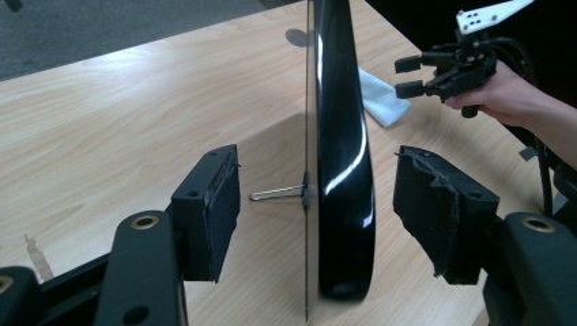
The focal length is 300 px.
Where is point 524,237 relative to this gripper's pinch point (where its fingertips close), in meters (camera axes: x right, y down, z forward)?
(0.040, 0.014, -0.049)

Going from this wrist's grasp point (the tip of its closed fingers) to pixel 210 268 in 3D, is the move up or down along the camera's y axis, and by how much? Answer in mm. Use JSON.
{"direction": "down", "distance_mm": 25}

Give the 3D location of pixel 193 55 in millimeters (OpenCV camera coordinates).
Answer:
(-147, -168, 457)

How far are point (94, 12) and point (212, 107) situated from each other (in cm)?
127.5

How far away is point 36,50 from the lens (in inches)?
43.60

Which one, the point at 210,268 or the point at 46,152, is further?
the point at 46,152

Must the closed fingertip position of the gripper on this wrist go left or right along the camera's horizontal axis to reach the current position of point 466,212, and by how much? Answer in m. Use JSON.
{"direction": "right", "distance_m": 0.034}

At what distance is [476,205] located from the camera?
0.071m

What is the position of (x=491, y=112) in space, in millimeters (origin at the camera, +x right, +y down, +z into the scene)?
(311, -78, 448)

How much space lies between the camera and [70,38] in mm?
1179

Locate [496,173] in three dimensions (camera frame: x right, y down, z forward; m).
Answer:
(0.365, 0.018, 0.516)

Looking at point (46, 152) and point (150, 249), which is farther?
point (46, 152)

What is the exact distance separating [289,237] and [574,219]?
1.485ft

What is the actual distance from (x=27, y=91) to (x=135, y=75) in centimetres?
12.1

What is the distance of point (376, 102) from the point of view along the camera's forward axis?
19.31 inches

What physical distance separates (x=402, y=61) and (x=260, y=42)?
24.1 cm

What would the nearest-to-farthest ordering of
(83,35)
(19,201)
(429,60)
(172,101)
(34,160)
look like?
(19,201)
(34,160)
(172,101)
(429,60)
(83,35)

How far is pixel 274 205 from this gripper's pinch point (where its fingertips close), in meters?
0.267

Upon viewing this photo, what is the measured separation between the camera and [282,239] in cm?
35.3

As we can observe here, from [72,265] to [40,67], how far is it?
45.54 inches

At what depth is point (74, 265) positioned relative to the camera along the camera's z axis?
284mm

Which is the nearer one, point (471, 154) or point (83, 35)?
point (471, 154)

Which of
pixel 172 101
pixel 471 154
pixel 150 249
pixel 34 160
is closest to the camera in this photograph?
pixel 150 249

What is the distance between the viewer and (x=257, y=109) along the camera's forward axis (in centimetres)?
43.9

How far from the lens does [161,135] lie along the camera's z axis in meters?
0.375

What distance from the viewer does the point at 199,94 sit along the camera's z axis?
422mm

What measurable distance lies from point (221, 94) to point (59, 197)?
234 mm
